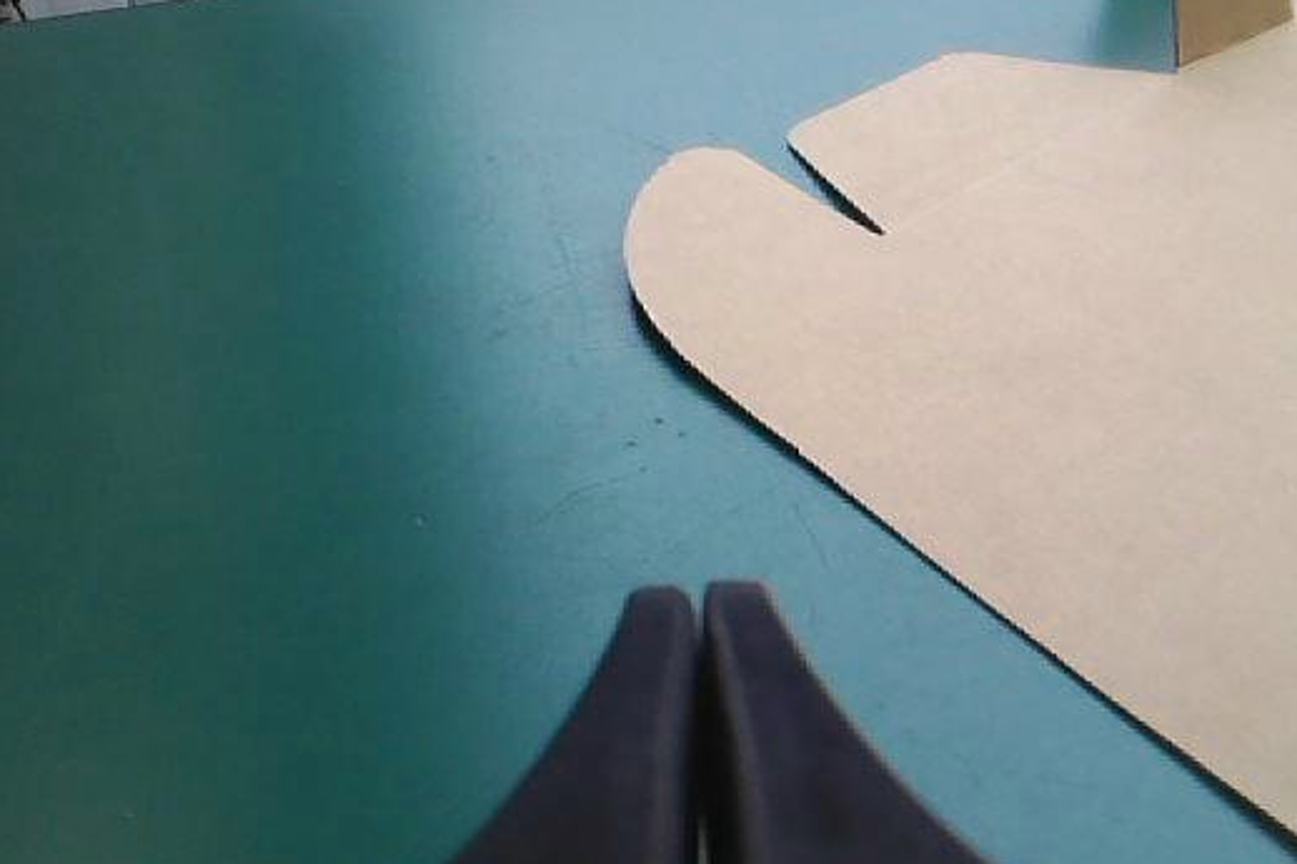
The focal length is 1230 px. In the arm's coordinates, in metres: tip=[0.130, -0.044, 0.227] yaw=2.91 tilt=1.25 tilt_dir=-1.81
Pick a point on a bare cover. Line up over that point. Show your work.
Bare cover: pixel (950, 339)
Going straight down, the gripper lands: below the picture
Error right in the picture ≈ 0.092 m
Error up in the picture ≈ 0.255 m
Picture right, in the arm's axes = (cos(yaw), sin(yaw)) = (cos(2.91), sin(2.91)) = (-0.973, 0.230)
Picture up, in the arm's axes = (-sin(yaw), cos(yaw)) = (-0.230, -0.973)
Move = error right · picture right + error up · picture up = 0.092 · (-0.973, 0.230) + 0.255 · (-0.230, -0.973) = (-0.148, -0.227) m
Target = tip + move = (0.130, -0.044) + (-0.148, -0.227) = (-0.018, -0.271) m
Length of the move = √((-0.148)² + (-0.227)²) = 0.271 m
Lined up to begin with (within 0.02 m)? 0.271 ≥ 0.02, so no
